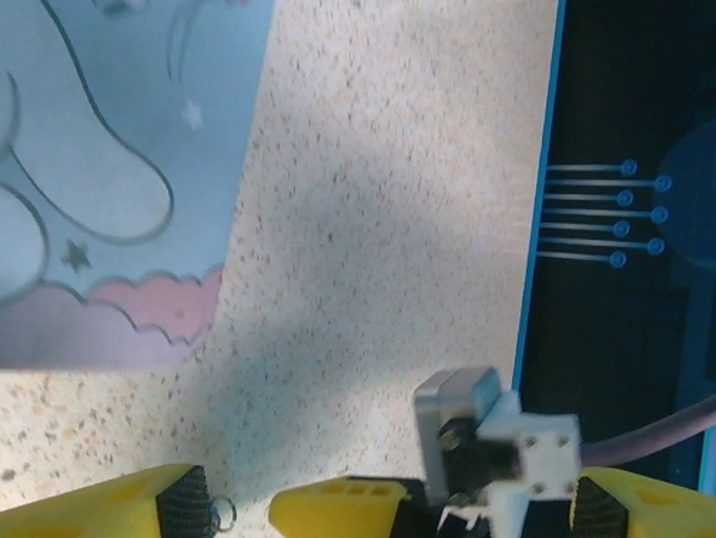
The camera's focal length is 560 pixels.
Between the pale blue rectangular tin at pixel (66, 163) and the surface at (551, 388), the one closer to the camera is the pale blue rectangular tin at pixel (66, 163).
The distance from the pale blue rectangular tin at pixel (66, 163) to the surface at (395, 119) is 10.8 in.
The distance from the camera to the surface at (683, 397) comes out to 23.4 in.
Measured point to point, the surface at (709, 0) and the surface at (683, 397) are 18.0 in apart.
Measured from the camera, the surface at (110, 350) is 4.5 in away.
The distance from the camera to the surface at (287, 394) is 11.2 in.
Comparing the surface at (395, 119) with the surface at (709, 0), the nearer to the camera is the surface at (395, 119).
